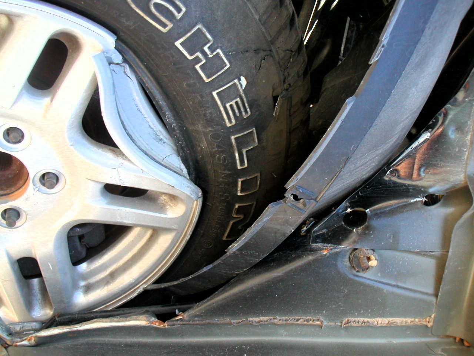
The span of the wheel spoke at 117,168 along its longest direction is 143 millimeters.
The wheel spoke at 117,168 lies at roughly 770 millimeters from the camera.
